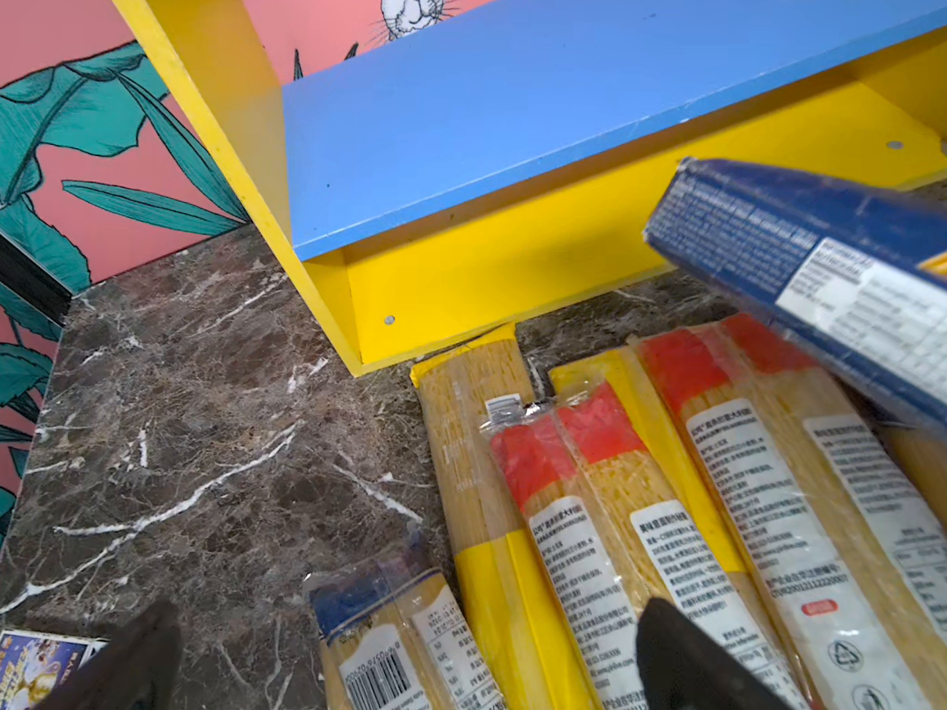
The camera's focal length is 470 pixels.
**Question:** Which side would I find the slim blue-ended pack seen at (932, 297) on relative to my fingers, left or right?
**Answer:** Right

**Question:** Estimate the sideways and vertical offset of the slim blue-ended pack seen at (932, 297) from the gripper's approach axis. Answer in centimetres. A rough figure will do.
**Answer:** Right 15 centimetres and up 4 centimetres

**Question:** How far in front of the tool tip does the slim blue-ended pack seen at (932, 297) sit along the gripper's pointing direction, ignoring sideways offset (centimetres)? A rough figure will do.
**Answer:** 6 centimetres

